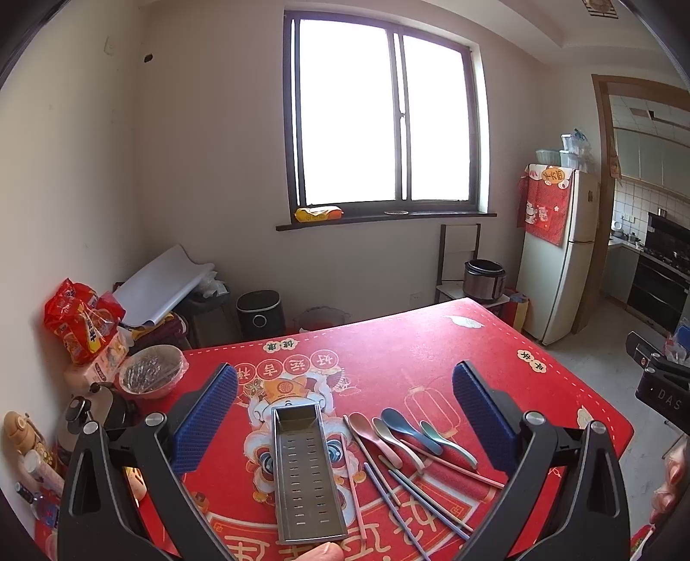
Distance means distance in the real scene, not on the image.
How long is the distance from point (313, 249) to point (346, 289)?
1.035ft

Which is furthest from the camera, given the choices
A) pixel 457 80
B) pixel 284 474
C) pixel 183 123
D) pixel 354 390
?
pixel 457 80

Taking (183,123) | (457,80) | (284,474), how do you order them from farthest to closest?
(457,80) > (183,123) > (284,474)

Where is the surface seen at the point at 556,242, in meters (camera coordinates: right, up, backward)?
(1.499, 0.315, -1.404)

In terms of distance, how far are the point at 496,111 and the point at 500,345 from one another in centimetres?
179.6

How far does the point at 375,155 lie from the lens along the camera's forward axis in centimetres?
146.7

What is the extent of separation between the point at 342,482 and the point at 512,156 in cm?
224.1

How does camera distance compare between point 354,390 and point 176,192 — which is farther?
point 176,192

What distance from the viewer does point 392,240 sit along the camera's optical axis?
1550mm

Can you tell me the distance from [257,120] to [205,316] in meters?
1.043

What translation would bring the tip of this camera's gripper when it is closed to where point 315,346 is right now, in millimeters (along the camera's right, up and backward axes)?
(-75, -131, -596)

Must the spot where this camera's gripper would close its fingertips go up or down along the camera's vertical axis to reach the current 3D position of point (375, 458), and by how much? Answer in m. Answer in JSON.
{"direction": "down", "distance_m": 0.271}

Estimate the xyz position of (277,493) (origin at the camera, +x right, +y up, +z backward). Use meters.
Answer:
(-0.099, -0.313, -0.304)

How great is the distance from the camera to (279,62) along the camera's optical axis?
1.002 meters

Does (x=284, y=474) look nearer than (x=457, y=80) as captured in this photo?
Yes

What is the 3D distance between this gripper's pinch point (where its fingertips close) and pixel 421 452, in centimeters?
40.4

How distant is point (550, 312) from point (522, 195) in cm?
91.1

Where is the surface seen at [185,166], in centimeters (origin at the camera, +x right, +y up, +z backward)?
(-79.9, 61.2, -107.4)

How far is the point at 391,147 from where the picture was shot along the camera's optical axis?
147.1 centimetres

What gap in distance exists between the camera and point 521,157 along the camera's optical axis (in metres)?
1.585

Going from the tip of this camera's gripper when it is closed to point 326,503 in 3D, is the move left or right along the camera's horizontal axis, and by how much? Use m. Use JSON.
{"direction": "left", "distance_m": 0.025}

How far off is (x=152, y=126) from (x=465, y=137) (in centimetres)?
202.6

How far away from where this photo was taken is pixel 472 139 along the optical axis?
159.2 cm

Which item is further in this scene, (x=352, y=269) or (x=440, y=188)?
(x=440, y=188)

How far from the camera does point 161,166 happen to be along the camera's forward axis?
102.8cm

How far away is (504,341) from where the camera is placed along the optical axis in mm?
675

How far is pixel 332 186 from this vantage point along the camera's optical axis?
4.825 feet
